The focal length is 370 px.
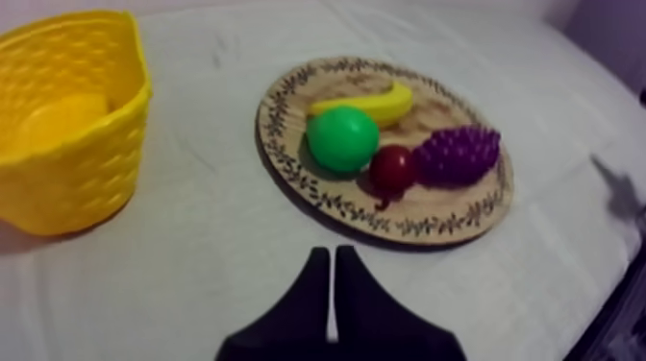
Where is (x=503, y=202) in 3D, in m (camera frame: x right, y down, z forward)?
(0.209, 0.022, 0.396)

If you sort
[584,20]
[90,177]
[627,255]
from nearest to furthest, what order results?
[90,177] < [627,255] < [584,20]

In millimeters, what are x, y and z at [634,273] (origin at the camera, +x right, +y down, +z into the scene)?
(439, 126, 374)

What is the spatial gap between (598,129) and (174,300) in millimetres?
810

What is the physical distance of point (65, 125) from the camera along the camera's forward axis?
1.166 feet

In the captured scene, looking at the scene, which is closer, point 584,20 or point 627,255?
point 627,255

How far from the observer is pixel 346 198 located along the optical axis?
1.177 ft

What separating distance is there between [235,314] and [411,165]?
8.47 inches

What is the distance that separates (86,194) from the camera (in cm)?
25.1

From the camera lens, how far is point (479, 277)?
333 millimetres

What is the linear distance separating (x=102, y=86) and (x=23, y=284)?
0.26 meters

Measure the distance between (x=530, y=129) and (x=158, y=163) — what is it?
54.6cm

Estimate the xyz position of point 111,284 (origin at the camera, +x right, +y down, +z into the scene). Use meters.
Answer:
(-0.174, 0.083, 0.262)

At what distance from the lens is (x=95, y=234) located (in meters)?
0.29

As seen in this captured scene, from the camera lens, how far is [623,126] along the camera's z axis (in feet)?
2.23

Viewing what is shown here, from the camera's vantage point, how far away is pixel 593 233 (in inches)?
16.09

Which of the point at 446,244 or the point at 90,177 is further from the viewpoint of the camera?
the point at 446,244

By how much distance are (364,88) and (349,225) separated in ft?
0.80

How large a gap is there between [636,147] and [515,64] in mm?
362

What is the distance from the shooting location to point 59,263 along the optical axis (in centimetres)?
25.9

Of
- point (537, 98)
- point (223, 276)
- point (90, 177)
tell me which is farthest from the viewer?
point (537, 98)

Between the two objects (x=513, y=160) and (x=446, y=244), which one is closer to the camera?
(x=446, y=244)

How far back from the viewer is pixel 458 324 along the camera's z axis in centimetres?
29.7
